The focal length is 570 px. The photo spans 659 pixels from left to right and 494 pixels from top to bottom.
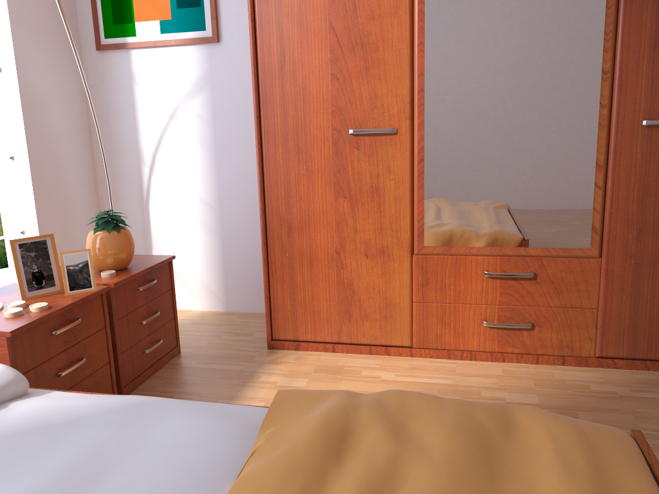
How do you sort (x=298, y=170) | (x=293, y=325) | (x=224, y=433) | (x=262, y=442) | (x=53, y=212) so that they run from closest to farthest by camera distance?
(x=262, y=442), (x=224, y=433), (x=298, y=170), (x=293, y=325), (x=53, y=212)

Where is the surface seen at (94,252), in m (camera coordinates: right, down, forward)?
(-0.85, 0.02, 2.06)

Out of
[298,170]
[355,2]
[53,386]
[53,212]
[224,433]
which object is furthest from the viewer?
[53,212]

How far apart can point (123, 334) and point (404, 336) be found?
3.51 feet

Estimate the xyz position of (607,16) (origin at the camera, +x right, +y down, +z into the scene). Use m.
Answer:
(0.93, -0.77, 1.91)

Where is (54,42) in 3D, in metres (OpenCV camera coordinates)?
(-1.28, -0.96, 2.66)

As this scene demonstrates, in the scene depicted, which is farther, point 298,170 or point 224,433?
point 298,170

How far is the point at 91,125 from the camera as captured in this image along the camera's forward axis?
9.59ft

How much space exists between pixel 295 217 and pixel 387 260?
1.34 ft

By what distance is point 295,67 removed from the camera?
2.17 metres

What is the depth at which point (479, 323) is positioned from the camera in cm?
223

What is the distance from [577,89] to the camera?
197 cm

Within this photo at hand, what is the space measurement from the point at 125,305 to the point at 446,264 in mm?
1205

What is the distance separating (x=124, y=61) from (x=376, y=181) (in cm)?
149

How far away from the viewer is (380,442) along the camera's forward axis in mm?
1065

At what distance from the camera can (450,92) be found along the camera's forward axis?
2.07 meters

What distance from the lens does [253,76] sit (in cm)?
221

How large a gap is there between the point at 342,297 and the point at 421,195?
20.7 inches

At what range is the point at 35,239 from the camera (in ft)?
5.90

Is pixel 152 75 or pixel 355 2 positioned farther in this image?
pixel 152 75

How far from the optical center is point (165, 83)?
2.79 m

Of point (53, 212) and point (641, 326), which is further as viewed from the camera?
point (53, 212)

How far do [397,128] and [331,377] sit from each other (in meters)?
0.97
